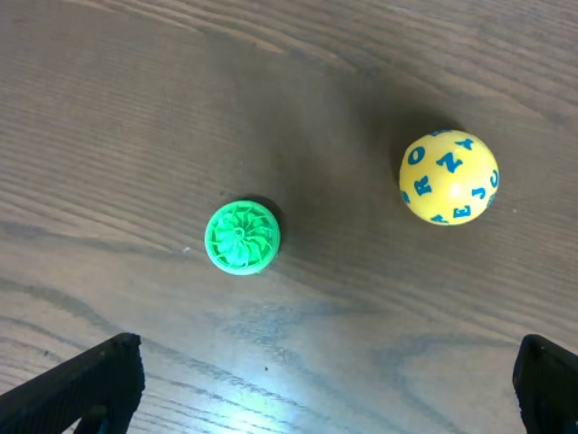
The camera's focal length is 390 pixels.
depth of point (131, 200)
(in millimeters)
around 310 mm
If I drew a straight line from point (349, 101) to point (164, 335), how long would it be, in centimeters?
around 22.8 cm
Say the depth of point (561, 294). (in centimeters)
around 27.5 cm
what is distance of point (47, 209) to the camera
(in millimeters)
around 313 mm
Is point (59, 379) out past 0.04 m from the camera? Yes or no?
yes
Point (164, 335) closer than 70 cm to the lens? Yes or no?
yes
